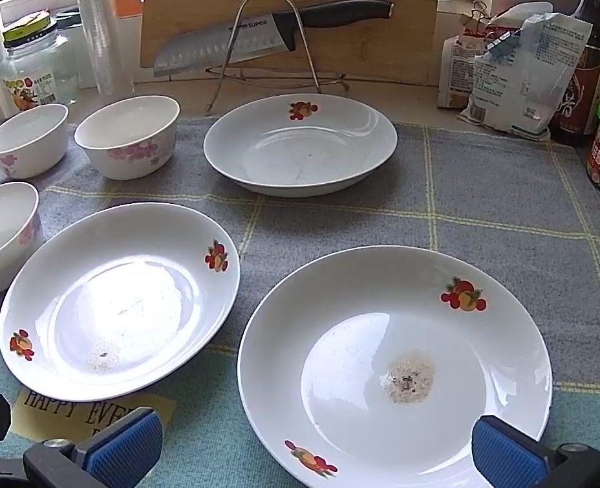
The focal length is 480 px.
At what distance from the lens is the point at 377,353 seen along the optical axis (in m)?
0.294

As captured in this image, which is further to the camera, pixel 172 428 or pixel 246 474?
pixel 172 428

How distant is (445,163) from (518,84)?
0.134 m

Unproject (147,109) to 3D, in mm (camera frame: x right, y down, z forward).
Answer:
(-165, -149, 493)

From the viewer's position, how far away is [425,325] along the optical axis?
1.007ft

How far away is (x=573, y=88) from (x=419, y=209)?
25.0cm

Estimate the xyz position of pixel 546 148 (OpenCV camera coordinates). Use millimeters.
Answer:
(272, -113, 482)

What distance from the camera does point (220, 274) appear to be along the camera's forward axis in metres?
0.334

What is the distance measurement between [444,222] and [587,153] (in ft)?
0.815

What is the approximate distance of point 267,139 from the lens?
495 mm

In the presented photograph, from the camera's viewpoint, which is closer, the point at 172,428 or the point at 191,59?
the point at 172,428

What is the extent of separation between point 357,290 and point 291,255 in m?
0.071

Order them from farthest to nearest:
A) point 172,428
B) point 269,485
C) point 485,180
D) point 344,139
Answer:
point 344,139, point 485,180, point 172,428, point 269,485

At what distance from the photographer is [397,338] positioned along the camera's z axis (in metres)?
0.301

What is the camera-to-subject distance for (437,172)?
44.8 cm

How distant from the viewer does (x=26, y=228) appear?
336mm

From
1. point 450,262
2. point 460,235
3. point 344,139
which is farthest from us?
point 344,139

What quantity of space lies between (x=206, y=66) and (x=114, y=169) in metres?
0.188

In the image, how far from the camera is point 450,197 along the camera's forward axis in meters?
0.418

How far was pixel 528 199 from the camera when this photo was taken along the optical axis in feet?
1.365

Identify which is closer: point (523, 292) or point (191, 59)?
point (523, 292)

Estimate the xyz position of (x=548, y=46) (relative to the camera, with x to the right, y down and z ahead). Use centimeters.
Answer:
(25.9, -21.8, 43.4)

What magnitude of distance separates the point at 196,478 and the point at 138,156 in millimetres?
302
